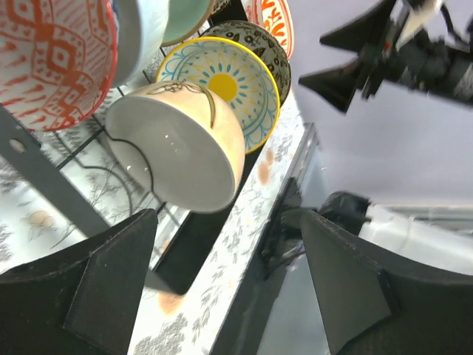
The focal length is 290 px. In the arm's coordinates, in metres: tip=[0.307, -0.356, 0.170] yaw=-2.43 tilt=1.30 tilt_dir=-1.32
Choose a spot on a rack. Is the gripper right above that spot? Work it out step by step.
Rack: pixel (49, 163)
Where the gripper would land: (68, 218)
Error right in the picture ≈ -0.051 m
Error up in the picture ≈ 0.027 m
Picture right, in the arm's axes = (cos(yaw), sin(yaw)) = (cos(-2.43), sin(-2.43)) = (-0.757, -0.653)
Picture up, in the arm's axes = (-sin(yaw), cos(yaw)) = (0.653, -0.757)
Move = error right × picture right + error up × picture up = -0.051 × (-0.757, -0.653) + 0.027 × (0.653, -0.757) = (0.056, 0.013) m
Target = tip + move = (0.307, -0.356) + (0.056, 0.013) = (0.363, -0.343) m
Distance to move = √(0.056² + 0.013²) = 0.057 m
Lined up (within 0.02 m)? 0.057 ≥ 0.02, so no
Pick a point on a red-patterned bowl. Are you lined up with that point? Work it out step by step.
Red-patterned bowl: pixel (58, 44)
Where the gripper would land: (68, 218)
Error right in the picture ≈ -0.047 m
Error up in the picture ≈ 0.104 m
Picture right, in the arm's axes = (cos(yaw), sin(yaw)) = (cos(-2.43), sin(-2.43)) = (-0.757, -0.653)
Picture up, in the arm's axes = (-sin(yaw), cos(yaw)) = (0.653, -0.757)
Move = error right × picture right + error up × picture up = -0.047 × (-0.757, -0.653) + 0.104 × (0.653, -0.757) = (0.103, -0.048) m
Target = tip + move = (0.307, -0.356) + (0.103, -0.048) = (0.410, -0.404) m
Distance to move = √(0.103² + (-0.048)²) = 0.114 m
Lined up (within 0.02 m)? 0.114 ≥ 0.02, so no
